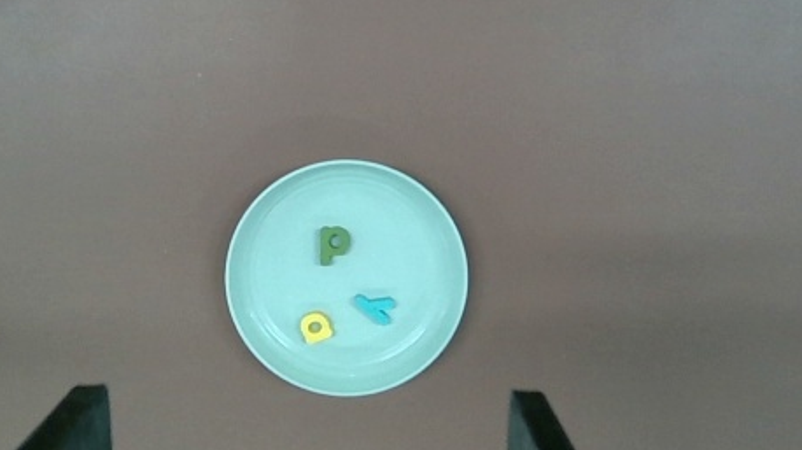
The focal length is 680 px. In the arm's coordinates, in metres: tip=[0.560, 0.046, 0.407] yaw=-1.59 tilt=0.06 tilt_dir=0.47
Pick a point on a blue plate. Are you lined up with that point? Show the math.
Blue plate: pixel (345, 256)
Spot straight below the gripper: (355, 197)
Gap right in the image: about -0.009 m
Gap up in the image: about -0.050 m
Image right, in the arm's axes = (cos(yaw), sin(yaw)) = (cos(-1.59), sin(-1.59)) = (-0.019, -1.000)
Image up, in the arm's axes = (-sin(yaw), cos(yaw)) = (1.000, -0.019)
Move = gap right * image right + gap up * image up = -0.009 * (-0.019, -1.000) + (-0.050) * (1.000, -0.019) = (-0.050, 0.010) m
Goal = tip + move = (0.560, 0.046) + (-0.050, 0.010) = (0.510, 0.056) m
Length of the move = sqrt((-0.050)^2 + 0.010^2) = 0.051 m
Lined up (within 0.02 m)? 0.051 >= 0.02, so no
